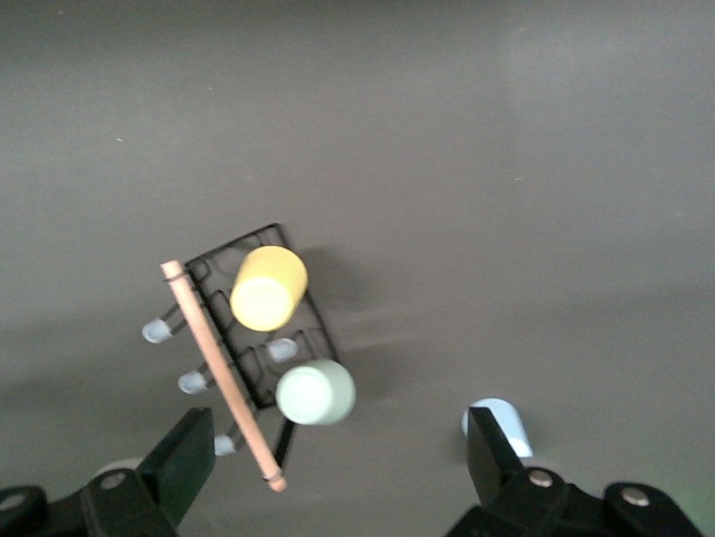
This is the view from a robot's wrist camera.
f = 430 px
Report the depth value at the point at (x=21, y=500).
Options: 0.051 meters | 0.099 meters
0.099 meters

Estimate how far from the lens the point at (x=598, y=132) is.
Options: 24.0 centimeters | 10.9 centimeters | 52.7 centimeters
52.7 centimeters

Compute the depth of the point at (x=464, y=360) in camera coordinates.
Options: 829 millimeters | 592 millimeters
592 millimeters

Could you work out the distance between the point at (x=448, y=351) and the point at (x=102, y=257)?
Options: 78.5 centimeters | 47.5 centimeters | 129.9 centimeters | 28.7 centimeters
47.5 centimeters

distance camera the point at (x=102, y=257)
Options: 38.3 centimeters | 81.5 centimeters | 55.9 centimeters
55.9 centimeters

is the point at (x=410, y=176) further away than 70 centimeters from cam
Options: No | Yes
No

